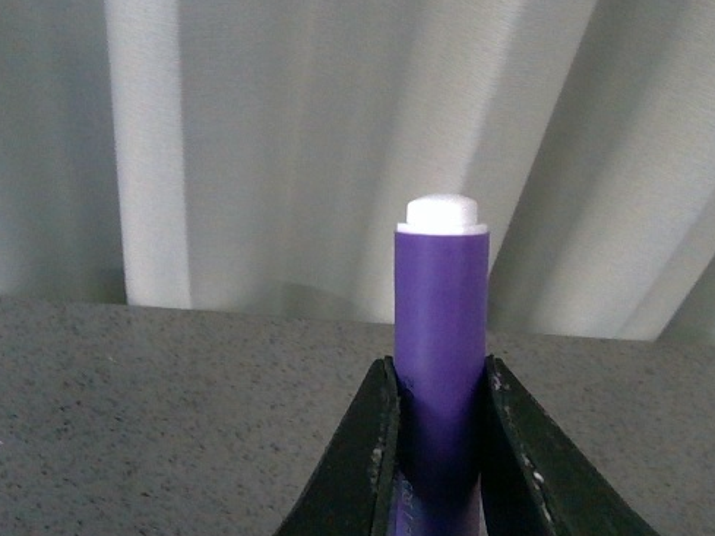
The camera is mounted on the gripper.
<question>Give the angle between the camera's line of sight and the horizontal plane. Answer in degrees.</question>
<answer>36°.</answer>
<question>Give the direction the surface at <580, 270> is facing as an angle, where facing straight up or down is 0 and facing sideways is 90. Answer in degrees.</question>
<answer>85°.</answer>
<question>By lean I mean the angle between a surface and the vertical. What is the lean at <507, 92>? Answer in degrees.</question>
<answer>4°.</answer>
